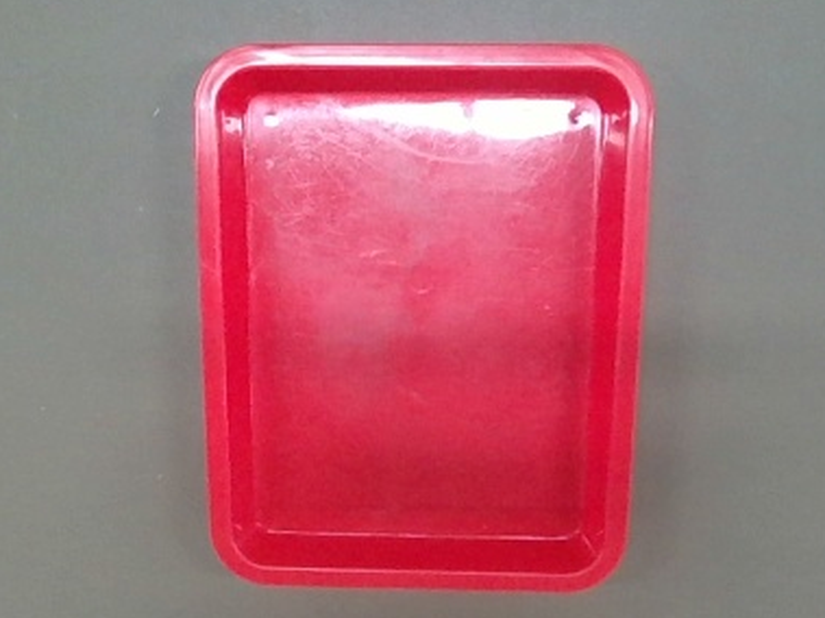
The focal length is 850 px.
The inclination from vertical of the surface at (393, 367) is 90 degrees.
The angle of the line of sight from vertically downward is 8 degrees.
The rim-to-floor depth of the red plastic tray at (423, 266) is 30mm.
